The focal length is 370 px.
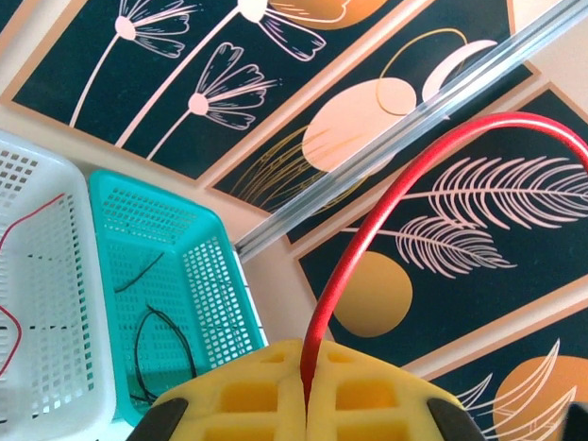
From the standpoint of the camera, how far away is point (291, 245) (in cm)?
91.2

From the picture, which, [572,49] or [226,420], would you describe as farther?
[572,49]

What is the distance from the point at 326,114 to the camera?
0.694 m

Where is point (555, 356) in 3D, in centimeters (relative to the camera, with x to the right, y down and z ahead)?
(41.9, 21.7, 59.0)

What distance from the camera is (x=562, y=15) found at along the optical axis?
674 mm

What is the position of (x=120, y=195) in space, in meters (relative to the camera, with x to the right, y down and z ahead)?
(-0.264, -0.039, 0.565)

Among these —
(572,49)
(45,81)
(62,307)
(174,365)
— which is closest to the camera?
(62,307)

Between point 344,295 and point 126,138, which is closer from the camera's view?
point 126,138

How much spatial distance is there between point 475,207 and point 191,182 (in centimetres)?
54.2

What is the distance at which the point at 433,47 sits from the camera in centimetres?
65.6

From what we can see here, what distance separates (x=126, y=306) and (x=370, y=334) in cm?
46.8

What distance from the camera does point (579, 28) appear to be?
676 millimetres

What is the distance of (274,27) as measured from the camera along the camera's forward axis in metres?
0.513

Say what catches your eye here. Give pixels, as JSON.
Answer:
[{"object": "held cable", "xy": [317, 324]}]

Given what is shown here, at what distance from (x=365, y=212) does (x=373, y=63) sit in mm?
317

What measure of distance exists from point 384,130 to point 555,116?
12.15 inches

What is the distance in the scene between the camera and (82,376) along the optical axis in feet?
1.210

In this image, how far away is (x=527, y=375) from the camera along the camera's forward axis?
60.4cm
